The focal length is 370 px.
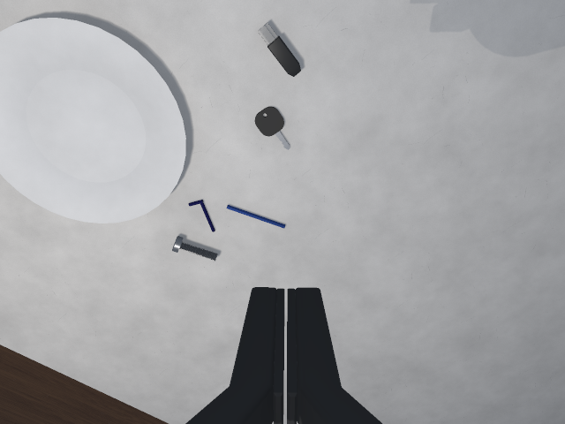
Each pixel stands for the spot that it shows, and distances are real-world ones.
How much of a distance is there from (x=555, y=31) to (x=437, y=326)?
1.251 ft

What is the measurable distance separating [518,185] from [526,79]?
120mm

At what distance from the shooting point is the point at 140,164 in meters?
0.397

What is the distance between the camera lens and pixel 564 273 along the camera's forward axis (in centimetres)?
49.2

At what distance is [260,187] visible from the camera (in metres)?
0.419

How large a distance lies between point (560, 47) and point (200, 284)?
0.467m

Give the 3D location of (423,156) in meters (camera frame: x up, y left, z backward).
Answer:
(0.060, -0.154, -0.407)

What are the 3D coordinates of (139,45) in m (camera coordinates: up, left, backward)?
(0.154, 0.133, -0.345)

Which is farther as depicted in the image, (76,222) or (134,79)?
(76,222)

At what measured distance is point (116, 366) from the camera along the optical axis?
554 mm

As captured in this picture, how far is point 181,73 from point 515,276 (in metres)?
0.478

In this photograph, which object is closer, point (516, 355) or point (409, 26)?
point (409, 26)

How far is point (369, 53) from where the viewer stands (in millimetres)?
354

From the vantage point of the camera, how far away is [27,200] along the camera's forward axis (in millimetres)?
419

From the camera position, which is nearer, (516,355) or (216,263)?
(216,263)

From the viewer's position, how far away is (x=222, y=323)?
519 mm

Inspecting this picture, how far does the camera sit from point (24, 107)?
1.198 feet
